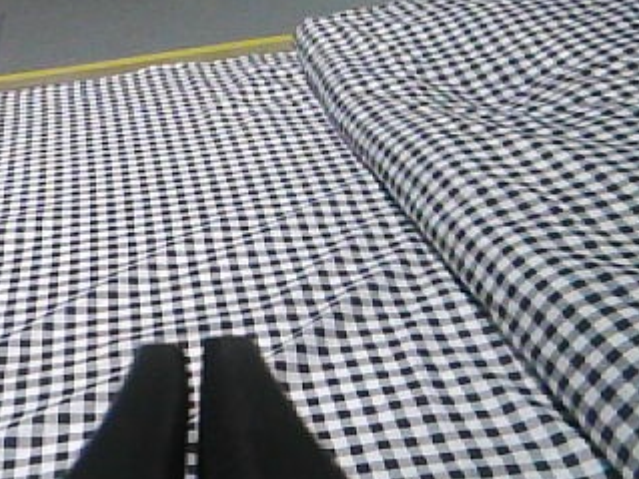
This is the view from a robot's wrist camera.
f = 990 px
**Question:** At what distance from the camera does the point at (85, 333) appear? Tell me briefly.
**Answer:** Approximately 910 millimeters.

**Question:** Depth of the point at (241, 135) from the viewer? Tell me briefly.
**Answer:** Roughly 1277 millimeters.

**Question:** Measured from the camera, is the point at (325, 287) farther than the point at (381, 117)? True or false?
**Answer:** False

